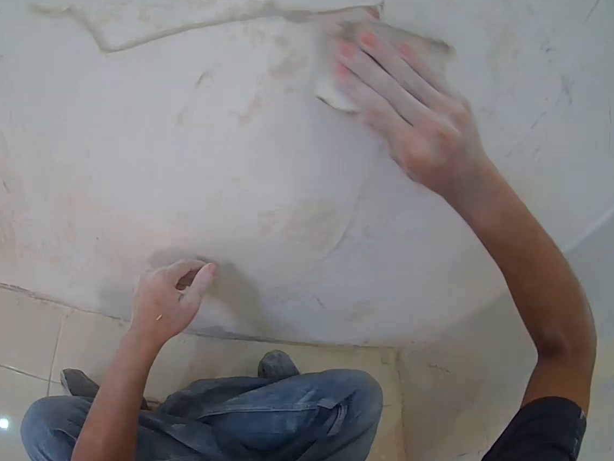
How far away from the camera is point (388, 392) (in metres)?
0.812

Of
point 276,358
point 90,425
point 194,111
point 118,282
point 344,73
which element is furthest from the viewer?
point 276,358

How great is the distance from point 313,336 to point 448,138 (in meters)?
0.555

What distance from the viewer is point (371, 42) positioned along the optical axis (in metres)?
0.200

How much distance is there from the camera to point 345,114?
0.815 feet

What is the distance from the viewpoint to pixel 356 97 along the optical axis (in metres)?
0.222

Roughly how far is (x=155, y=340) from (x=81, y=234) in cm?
17.1

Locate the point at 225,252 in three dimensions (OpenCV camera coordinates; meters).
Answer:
(-0.103, 0.028, 0.409)

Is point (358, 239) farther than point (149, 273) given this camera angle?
Yes

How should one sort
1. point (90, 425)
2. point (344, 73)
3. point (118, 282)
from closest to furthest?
point (344, 73)
point (90, 425)
point (118, 282)

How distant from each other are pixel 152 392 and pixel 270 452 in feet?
0.799

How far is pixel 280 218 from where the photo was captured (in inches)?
14.32

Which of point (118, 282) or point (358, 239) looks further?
point (118, 282)

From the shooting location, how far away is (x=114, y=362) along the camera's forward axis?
0.304m

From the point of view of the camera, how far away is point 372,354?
2.698 feet

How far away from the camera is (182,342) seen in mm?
613

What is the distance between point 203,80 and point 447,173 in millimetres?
194

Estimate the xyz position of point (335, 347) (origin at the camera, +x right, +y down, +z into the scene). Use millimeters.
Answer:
(76, 278, 768)

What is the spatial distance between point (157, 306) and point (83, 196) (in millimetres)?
148

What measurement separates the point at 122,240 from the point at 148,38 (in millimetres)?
273

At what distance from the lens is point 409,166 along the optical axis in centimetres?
23.5

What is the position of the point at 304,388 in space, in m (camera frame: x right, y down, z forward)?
(0.005, 0.262, 0.513)
